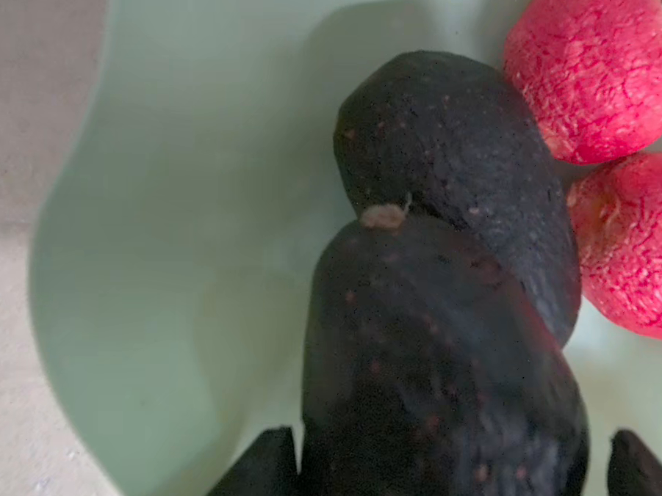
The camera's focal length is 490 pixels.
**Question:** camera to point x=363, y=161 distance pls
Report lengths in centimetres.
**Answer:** Approx. 12.3 centimeters

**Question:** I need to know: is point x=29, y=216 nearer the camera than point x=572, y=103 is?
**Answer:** No

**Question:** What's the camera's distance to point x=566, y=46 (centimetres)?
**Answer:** Approx. 12.0 centimeters

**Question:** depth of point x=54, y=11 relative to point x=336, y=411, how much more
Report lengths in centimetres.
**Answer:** Approx. 6.4 centimeters

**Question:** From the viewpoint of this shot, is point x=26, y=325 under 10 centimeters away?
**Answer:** No

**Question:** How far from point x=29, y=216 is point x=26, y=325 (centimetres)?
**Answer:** Approx. 2.9 centimeters

